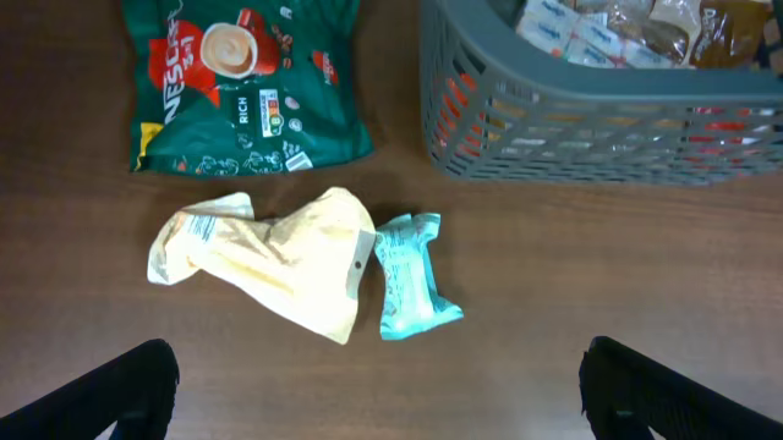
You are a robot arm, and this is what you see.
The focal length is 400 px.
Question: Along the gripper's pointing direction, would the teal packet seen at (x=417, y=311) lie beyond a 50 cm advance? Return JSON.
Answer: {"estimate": false}

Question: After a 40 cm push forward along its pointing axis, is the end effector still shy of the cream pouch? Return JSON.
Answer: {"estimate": false}

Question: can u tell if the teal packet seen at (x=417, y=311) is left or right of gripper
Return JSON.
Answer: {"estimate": "right"}

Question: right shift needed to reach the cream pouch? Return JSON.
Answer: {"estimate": false}

